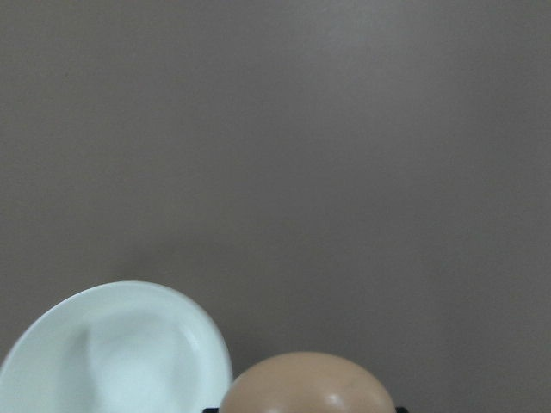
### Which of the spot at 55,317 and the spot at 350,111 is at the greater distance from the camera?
The spot at 350,111

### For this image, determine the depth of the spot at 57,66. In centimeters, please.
28.0 cm

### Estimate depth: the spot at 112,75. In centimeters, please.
28.5 cm

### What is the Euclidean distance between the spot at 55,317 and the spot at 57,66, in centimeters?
17.5 cm

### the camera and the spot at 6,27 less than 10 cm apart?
No

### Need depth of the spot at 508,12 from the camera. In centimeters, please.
35.3 cm

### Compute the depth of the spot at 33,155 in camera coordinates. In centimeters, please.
26.7 cm

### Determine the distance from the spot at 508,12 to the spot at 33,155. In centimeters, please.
40.3 cm

